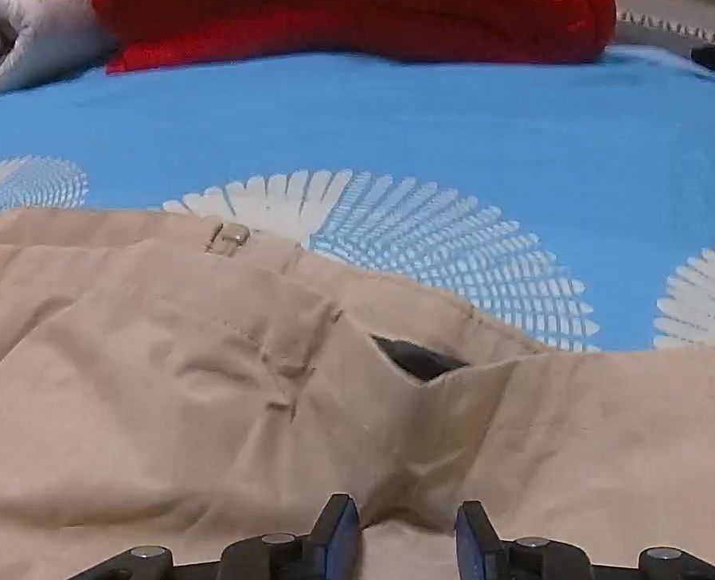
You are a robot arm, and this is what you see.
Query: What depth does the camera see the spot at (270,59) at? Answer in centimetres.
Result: 61.3
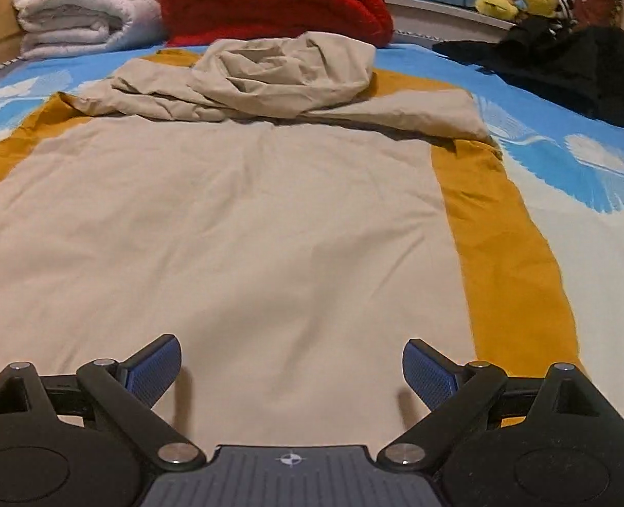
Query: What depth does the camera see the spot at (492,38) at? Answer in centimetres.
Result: 114.1
